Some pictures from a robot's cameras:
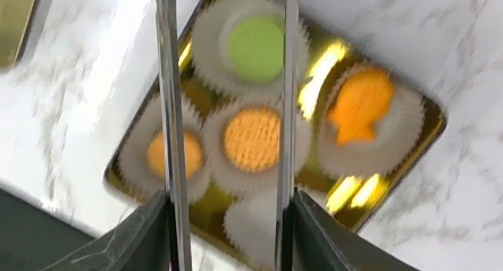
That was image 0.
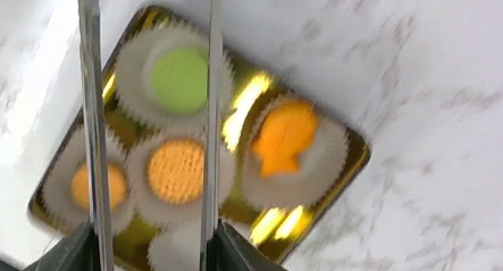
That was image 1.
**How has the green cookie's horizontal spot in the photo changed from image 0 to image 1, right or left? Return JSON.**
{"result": "left"}

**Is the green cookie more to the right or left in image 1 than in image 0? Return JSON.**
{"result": "left"}

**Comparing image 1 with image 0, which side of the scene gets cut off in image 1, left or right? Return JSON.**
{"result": "left"}

